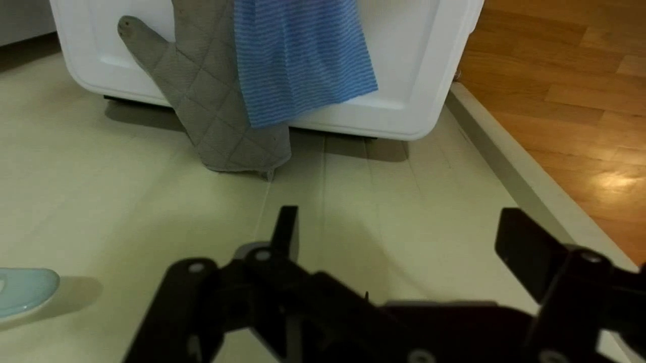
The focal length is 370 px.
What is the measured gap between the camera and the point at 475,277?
477 mm

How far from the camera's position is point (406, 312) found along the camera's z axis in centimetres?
9.8

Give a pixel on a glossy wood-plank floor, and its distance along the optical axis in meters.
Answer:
(570, 100), 1.275 meters

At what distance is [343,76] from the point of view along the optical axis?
0.54 m

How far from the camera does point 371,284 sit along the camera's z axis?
443 millimetres

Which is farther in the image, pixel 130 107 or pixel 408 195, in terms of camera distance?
pixel 130 107

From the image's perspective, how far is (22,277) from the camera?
34.4 centimetres

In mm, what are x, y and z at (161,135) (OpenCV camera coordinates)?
(-309, -89, 698)

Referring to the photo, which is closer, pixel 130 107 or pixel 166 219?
pixel 166 219

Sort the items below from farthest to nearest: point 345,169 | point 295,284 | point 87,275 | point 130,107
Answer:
point 130,107
point 345,169
point 87,275
point 295,284

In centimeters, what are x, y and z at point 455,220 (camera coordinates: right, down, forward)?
(20.7, 6.0, 59.0)

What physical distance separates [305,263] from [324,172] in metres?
0.24

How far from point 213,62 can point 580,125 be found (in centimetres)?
133.9

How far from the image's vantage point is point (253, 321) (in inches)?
4.62

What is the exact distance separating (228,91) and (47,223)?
282 mm

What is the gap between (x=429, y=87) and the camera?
1.872 ft

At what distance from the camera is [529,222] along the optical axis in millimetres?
142

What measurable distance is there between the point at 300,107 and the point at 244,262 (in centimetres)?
46.0
